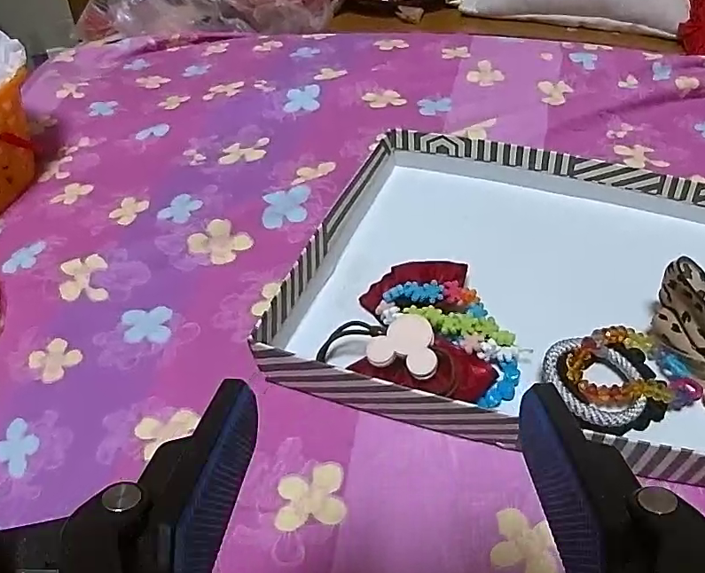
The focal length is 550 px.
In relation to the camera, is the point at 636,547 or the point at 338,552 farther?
the point at 338,552

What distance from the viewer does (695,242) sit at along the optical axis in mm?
345

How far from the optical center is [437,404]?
0.819 ft

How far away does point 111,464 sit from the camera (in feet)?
0.91

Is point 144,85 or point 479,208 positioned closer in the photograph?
point 479,208

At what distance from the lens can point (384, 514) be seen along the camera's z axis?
0.25 metres

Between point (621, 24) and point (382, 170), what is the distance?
24.48 inches

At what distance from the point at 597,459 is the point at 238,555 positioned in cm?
20.5

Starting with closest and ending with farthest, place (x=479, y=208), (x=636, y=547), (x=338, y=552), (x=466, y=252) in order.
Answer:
(x=636, y=547) → (x=338, y=552) → (x=466, y=252) → (x=479, y=208)

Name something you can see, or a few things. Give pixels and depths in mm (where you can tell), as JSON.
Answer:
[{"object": "pink mouse-shaped hair tie", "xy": [411, 345]}, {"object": "striped-rim white tray", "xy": [580, 168], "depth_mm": 374}]

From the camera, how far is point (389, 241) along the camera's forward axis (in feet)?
1.24

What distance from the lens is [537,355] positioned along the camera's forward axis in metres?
0.30

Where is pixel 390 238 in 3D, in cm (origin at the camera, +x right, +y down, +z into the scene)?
(2.7, -3.4, 38.1)

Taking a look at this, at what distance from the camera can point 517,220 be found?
38.1 centimetres

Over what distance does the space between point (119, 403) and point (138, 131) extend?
0.35 m

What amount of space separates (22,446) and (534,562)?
0.30 meters

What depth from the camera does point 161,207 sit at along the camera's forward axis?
0.44 m

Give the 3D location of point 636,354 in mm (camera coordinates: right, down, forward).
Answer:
(160, 40, 278)
